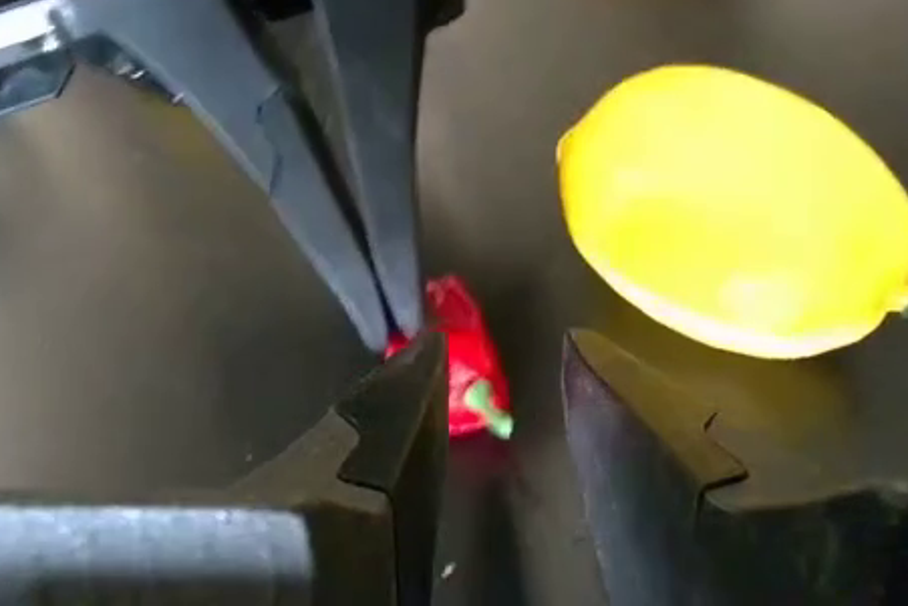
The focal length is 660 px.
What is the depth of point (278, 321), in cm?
17.0
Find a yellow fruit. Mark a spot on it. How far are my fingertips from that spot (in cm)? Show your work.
Where the fingertips would meet: pixel (513, 362), depth ≈ 11.0 cm
Yellow fruit: pixel (741, 216), depth ≈ 10.9 cm
Ahead = object depth - fingertip depth = 10.9 - 11.0 = -0.1 cm
Right of the fingertips ≈ 3.8 cm
Down from the fingertips ≈ -2.4 cm
Straight-line distance = sqrt(ahead^2 + right^2 + down^2) = sqrt((-0.1)^2 + 3.8^2 + (-2.4)^2) = 4.5 cm
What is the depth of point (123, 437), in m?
0.159
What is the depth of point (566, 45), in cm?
21.2
